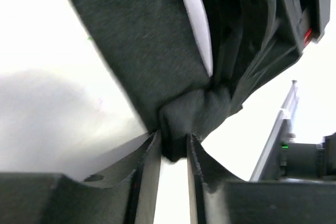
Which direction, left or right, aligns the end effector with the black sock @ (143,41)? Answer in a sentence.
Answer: For the black sock @ (143,41), it's left.
